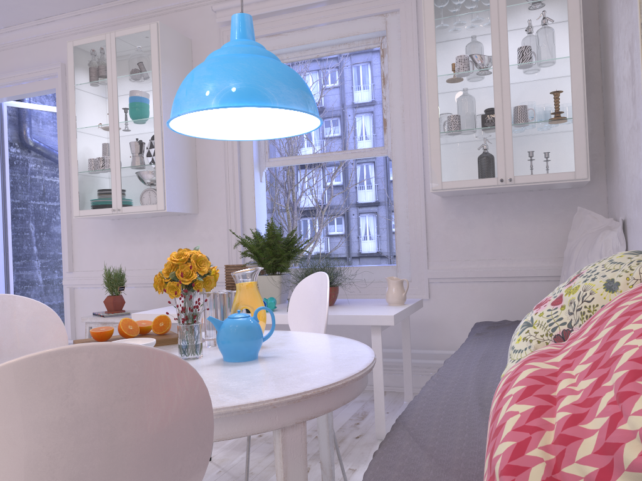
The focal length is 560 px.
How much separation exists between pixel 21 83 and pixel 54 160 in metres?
0.88

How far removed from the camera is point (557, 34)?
2914 millimetres

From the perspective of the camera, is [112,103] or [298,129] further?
[112,103]

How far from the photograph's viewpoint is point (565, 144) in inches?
114

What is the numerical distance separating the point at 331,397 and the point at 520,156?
2.10 meters

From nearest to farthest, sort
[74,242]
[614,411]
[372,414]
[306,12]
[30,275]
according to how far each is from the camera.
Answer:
[614,411], [372,414], [306,12], [74,242], [30,275]

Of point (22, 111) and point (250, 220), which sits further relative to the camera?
point (22, 111)

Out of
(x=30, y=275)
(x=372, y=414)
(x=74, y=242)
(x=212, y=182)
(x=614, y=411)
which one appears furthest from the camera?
(x=30, y=275)

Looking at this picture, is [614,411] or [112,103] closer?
[614,411]

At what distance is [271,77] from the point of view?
72.2 inches

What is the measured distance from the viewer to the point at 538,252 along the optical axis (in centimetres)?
332

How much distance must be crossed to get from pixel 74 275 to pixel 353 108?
8.72ft

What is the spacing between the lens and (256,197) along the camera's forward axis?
4.06 metres

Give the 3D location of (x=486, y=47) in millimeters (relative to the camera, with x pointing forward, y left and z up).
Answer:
(3043, -904, 1058)

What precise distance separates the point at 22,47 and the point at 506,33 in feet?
13.2

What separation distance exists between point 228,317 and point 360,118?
252cm

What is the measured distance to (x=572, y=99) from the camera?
9.48 feet

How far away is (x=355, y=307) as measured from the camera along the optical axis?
2.99 m

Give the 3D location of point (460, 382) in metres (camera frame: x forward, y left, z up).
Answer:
(1.85, -0.47, -0.48)

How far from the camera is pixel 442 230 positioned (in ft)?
11.6

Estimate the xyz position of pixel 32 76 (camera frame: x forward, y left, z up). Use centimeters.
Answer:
(472, 245, 140)

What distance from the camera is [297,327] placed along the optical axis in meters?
2.57

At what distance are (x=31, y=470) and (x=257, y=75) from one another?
4.57 feet
